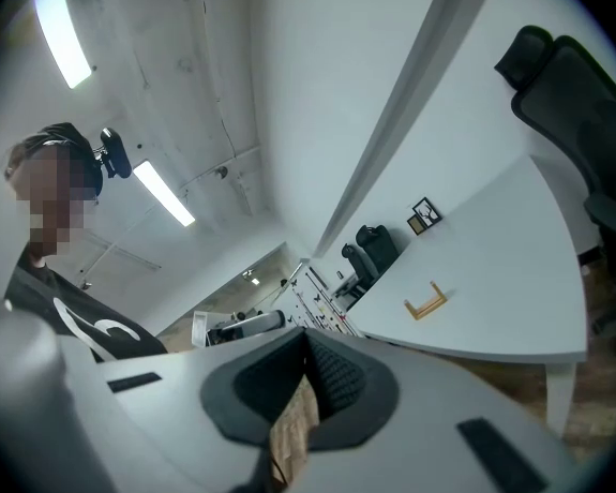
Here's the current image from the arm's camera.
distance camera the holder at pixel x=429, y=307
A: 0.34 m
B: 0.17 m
A
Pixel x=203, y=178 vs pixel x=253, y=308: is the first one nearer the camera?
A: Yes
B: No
A
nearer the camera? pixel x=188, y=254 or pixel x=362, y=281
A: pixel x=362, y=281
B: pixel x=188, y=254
A
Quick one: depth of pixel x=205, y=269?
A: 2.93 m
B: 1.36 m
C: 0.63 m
A
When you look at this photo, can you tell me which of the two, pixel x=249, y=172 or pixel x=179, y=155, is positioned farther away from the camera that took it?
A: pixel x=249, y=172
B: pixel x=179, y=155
A
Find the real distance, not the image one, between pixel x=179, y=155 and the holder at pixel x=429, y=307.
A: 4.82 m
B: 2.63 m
B
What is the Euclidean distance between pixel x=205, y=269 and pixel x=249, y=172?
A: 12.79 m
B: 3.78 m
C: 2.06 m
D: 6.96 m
C
